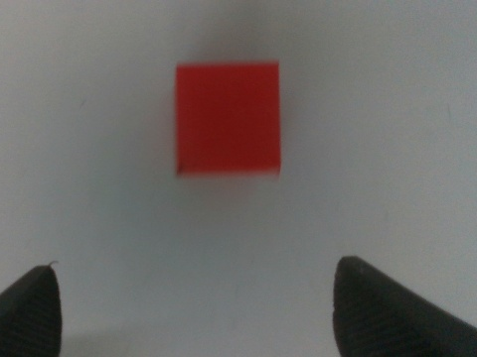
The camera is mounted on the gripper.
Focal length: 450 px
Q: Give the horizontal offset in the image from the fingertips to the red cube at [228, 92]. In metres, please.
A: 0.018 to the right
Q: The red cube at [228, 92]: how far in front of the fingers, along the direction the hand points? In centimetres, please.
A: 11.2
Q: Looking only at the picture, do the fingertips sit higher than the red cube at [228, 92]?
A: no
